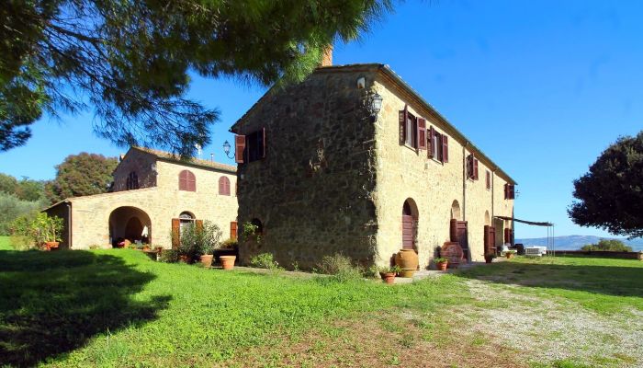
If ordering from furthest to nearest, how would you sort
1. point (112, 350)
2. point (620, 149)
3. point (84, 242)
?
point (620, 149) > point (84, 242) > point (112, 350)

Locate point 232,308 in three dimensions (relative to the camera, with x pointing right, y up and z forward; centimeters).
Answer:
(-132, -186, 583)

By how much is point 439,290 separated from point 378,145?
3.88 m

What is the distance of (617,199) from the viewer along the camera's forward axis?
22.7 m

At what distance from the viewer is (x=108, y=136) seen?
5258 mm

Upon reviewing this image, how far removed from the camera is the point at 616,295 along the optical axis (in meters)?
7.71

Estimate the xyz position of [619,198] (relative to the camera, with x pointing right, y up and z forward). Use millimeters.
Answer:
(17284, -826, 22641)

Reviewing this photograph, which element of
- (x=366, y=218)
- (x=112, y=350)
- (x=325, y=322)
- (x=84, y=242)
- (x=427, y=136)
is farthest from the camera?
(x=84, y=242)

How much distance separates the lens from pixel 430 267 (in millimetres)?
12352

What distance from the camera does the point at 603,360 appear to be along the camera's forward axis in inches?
155

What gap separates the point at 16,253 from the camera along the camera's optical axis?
14.2 metres

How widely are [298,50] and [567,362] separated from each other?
416 cm

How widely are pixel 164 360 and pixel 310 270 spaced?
7501 mm

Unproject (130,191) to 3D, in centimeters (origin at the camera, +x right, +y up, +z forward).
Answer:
(-1017, -42, 2084)

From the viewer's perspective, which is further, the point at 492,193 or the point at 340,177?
the point at 492,193

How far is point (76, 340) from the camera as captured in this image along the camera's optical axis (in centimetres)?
447

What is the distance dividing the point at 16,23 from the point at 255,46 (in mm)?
2192

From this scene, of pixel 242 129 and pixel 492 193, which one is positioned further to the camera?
pixel 492 193

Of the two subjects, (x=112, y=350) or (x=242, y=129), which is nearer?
(x=112, y=350)

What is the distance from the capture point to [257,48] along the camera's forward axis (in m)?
3.96

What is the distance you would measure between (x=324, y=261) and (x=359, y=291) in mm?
3365

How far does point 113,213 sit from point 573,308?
2355 cm

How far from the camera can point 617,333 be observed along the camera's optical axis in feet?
16.3
